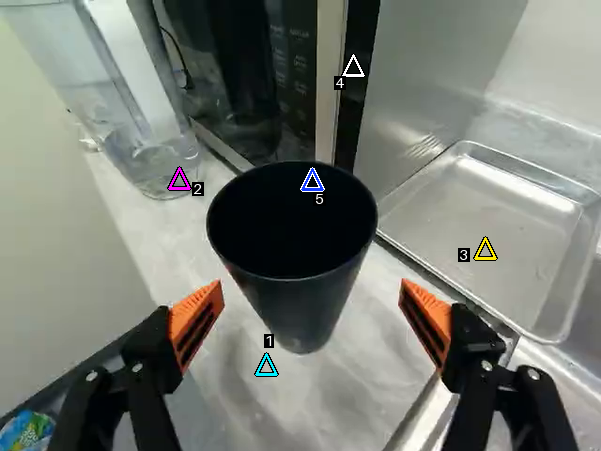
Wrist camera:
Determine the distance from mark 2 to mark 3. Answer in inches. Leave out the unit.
18
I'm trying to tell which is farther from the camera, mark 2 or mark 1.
mark 2
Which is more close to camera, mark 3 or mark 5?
mark 5
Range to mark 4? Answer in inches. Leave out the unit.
6
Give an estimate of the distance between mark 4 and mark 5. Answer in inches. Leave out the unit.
3
